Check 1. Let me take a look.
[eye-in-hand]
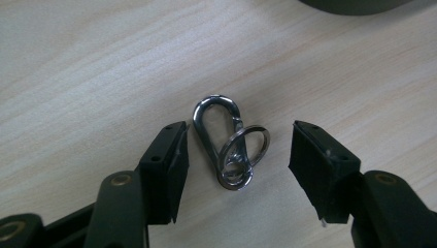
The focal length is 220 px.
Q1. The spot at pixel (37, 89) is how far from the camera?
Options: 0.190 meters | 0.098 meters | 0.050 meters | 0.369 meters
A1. 0.098 meters

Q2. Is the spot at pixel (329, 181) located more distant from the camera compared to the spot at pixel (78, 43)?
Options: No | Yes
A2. No

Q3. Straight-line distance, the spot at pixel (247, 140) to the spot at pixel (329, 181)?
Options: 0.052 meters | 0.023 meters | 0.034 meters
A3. 0.052 meters

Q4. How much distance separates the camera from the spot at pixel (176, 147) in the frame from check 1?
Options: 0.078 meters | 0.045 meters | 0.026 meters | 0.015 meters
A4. 0.078 meters

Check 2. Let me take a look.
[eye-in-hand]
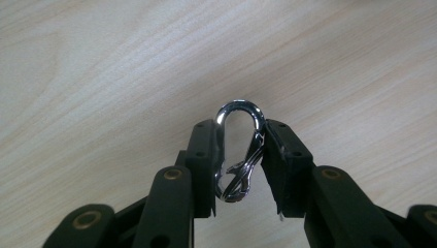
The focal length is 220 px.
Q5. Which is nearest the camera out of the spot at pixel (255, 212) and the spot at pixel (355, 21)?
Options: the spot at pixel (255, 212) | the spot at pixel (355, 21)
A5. the spot at pixel (355, 21)

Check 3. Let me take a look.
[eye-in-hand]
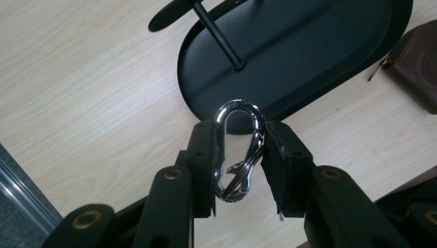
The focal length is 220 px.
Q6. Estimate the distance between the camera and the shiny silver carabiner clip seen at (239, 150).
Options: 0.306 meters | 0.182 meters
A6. 0.306 meters

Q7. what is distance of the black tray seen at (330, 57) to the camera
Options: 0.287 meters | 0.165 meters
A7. 0.287 meters

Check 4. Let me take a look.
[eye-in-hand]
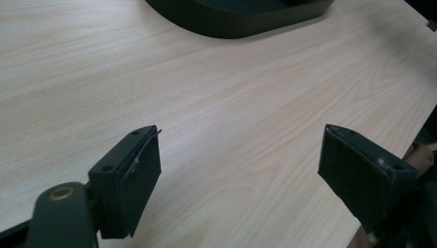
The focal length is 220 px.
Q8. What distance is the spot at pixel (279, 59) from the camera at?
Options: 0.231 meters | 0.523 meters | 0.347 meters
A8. 0.231 meters

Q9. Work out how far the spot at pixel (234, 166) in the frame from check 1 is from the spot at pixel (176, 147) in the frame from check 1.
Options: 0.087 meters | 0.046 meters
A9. 0.046 meters

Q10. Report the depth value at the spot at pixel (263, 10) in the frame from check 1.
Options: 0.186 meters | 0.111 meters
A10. 0.111 meters

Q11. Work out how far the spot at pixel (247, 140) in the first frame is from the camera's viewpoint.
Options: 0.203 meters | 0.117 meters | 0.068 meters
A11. 0.117 meters

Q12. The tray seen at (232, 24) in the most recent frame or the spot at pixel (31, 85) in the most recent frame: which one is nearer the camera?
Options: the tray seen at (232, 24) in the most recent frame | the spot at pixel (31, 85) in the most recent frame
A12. the spot at pixel (31, 85) in the most recent frame

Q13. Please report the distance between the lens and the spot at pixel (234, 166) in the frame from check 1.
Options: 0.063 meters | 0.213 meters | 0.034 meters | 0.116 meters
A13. 0.116 meters

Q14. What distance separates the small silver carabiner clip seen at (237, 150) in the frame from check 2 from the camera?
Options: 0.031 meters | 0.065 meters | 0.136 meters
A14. 0.136 meters

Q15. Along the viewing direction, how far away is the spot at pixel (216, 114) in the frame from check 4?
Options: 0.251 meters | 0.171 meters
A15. 0.171 meters

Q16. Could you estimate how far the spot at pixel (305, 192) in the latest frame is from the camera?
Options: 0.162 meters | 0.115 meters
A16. 0.162 meters

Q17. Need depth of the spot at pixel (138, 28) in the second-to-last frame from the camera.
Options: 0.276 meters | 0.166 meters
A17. 0.276 meters

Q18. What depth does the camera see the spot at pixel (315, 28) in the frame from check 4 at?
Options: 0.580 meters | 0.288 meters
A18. 0.288 meters

